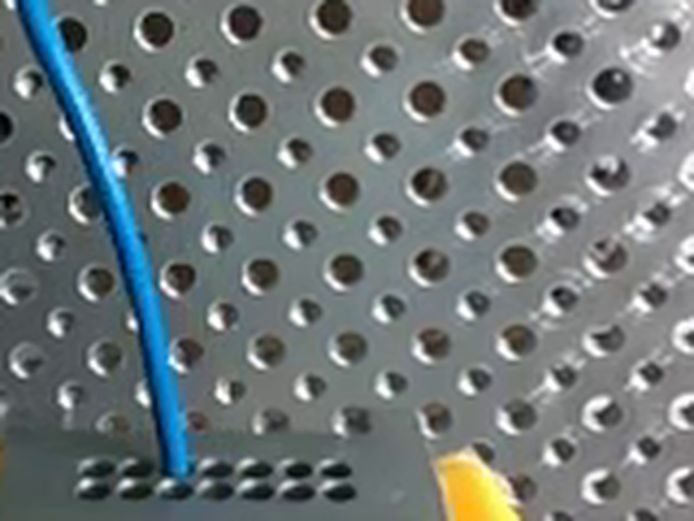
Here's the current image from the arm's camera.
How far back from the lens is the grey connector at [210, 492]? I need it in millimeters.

The grey connector at [210, 492] has a depth from the camera of 128 millimeters.

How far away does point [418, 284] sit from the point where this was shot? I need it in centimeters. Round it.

Point [418, 284] is at a depth of 31 centimeters.

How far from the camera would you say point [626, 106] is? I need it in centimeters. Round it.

The depth of point [626, 106] is 30 centimeters.

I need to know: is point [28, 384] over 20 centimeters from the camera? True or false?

true

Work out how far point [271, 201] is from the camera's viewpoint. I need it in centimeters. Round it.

From the lens, point [271, 201] is about 31 centimeters away.

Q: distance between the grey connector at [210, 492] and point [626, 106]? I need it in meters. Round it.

The Euclidean distance from the grey connector at [210, 492] to point [626, 106] measures 0.20 meters.

